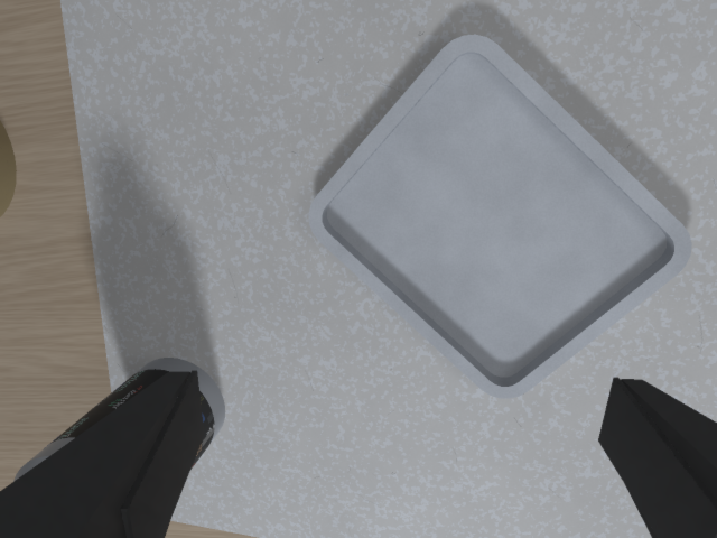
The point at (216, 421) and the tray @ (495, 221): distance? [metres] The segment joining the point at (216, 421) and the tray @ (495, 221) has a length of 0.198 meters.
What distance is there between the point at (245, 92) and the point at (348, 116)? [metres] The point at (245, 92) and the point at (348, 116) sit about 0.054 meters from each other.
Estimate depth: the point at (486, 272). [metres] The depth of the point at (486, 272) is 0.265 meters.
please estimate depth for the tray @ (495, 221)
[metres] From where the picture was taken, the tray @ (495, 221) is about 0.257 meters away.
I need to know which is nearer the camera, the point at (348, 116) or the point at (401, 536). Of the point at (348, 116) and the point at (401, 536), the lower depth value goes to the point at (348, 116).
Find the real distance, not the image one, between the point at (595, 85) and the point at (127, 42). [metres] distance from the point at (595, 85) to the point at (127, 42) is roughly 0.227 meters
